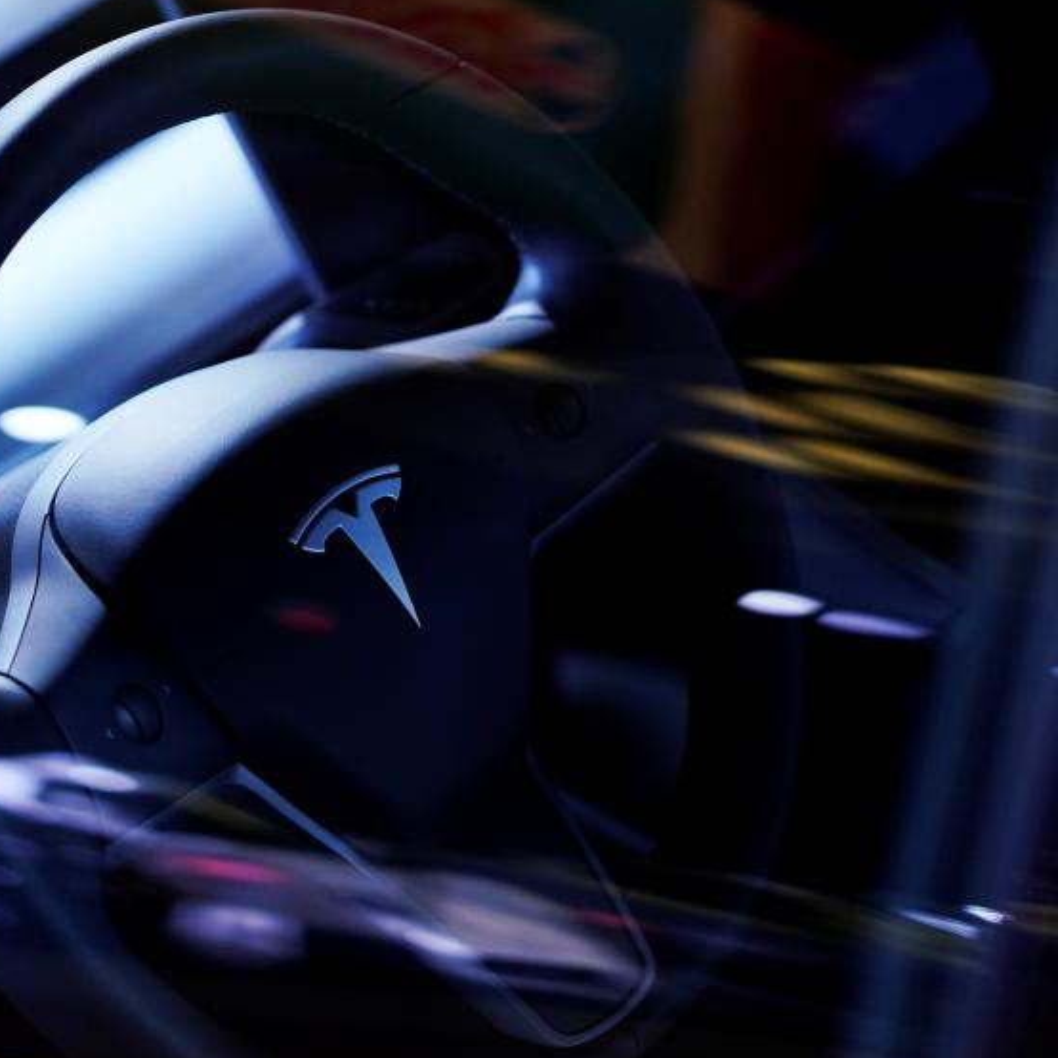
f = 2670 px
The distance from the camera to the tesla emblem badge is 84.9 cm.
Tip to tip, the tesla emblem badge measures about 5.1 cm.
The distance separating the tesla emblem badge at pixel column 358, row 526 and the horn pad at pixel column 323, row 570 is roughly 2.0 cm.
